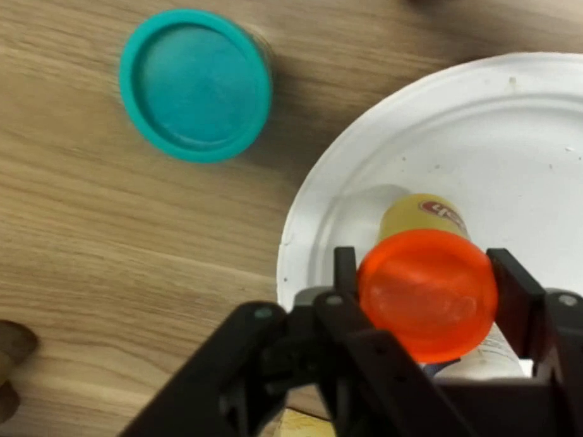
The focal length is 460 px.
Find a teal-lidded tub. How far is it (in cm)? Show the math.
Pixel: (196, 87)
Edge pixels: (118, 79), (272, 93)
Size in pixels = √((272 - 118)² + (93 - 79)²) = 155 px
Actual size ≈ 5.1 cm
Distance = focal length × actual size / size in pixels = 460 × 5.1 / 155 = 15.1 cm
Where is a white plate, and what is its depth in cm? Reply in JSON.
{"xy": [575, 191], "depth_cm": 21.7}
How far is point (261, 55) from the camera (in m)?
0.153
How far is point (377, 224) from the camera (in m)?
0.230
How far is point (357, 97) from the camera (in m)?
0.207
